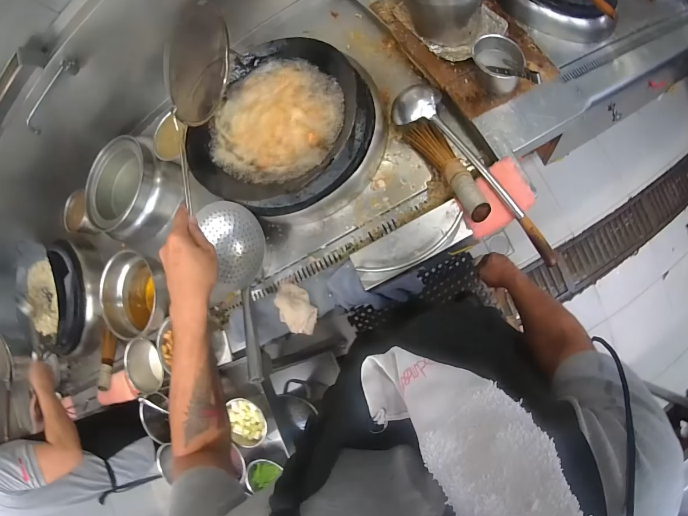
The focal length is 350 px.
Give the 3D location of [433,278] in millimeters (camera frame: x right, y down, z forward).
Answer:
(393, 85, 1490)

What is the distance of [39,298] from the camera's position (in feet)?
3.49

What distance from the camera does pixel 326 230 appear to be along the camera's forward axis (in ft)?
2.91

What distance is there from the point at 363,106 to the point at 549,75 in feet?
1.69

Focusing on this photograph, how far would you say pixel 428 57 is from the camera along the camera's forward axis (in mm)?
780

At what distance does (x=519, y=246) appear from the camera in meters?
1.40

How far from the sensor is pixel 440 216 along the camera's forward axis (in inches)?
28.01

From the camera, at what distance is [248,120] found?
30.78 inches

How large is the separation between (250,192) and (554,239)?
1306 millimetres

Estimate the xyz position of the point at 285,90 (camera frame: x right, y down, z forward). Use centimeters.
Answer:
(-12.4, -40.6, 76.8)

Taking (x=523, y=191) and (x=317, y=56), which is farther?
(x=317, y=56)

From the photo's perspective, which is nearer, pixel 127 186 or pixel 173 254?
pixel 173 254

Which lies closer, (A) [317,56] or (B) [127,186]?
(A) [317,56]

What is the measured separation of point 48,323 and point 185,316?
122.1 centimetres

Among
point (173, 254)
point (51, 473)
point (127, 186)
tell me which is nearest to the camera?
point (173, 254)

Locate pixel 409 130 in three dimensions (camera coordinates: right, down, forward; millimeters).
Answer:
(172, -309, 813)

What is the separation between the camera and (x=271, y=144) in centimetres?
76.2

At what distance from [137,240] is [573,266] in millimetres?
1762

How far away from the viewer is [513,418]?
0.20 metres

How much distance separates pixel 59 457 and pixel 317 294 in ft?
2.63

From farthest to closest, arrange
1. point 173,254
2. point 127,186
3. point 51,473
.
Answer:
point 127,186
point 51,473
point 173,254

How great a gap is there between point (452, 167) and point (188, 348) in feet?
1.99

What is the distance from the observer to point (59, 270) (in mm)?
979
